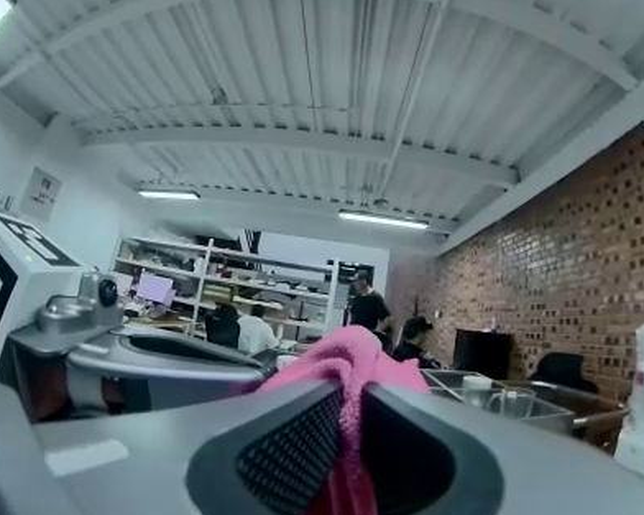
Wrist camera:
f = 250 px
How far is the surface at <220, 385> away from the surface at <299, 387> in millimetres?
84
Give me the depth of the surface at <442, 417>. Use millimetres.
72
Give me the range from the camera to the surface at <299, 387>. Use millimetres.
95
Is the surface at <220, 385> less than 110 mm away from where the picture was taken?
no
